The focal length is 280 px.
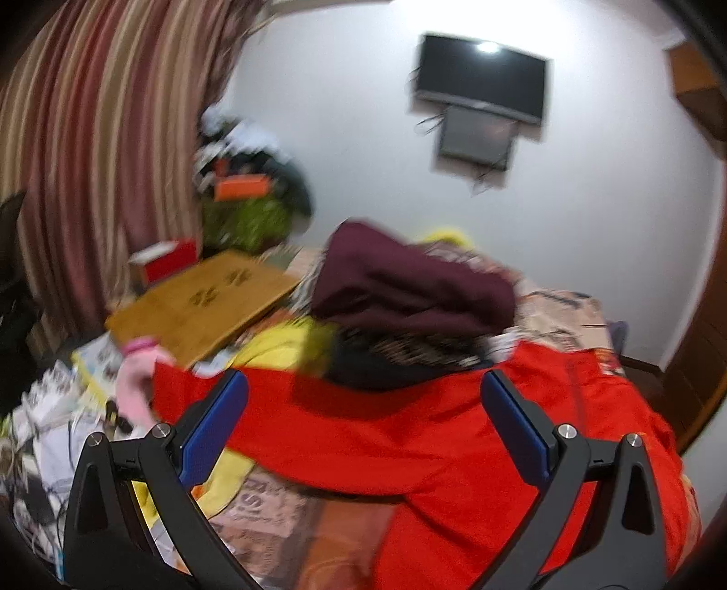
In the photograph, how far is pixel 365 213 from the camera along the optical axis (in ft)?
5.230

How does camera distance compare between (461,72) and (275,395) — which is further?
(461,72)

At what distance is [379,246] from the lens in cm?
35.0

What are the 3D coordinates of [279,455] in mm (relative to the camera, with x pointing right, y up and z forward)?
(-109, -209, 301)

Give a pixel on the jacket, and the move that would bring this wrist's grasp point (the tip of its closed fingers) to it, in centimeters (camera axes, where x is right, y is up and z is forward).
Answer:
(432, 435), offset (9.2, -15.8, 20.1)

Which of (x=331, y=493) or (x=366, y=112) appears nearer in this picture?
(x=331, y=493)

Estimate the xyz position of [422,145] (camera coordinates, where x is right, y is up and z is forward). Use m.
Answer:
(0.319, 0.801, 1.339)

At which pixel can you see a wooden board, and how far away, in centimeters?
(204,299), 62.9 centimeters

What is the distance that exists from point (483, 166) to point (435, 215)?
0.392m

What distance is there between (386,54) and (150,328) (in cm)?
171.7

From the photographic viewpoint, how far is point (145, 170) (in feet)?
3.411

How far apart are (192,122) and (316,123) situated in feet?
2.549

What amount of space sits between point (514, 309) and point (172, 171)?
5.585 feet

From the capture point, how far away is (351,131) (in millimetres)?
1423

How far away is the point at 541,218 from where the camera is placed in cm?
126.8

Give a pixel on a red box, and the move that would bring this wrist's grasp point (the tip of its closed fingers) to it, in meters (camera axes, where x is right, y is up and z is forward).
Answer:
[167, 261], offset (-0.703, 0.148, 0.685)

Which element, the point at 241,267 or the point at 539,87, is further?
the point at 539,87

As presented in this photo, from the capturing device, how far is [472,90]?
3.507ft

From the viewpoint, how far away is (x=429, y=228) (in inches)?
59.57

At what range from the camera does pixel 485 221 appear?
1391 mm
